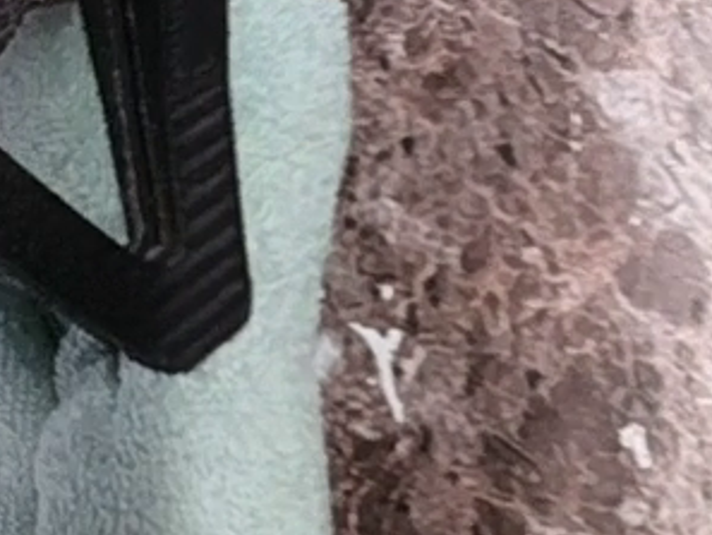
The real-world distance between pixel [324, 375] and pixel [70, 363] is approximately 4.6 centimetres.
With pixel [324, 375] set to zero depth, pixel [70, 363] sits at -3.0 centimetres.
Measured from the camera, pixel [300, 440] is 11.2 centimetres away.
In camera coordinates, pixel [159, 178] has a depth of 9.9 centimetres.
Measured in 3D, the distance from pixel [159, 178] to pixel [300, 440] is 4.0 centimetres.
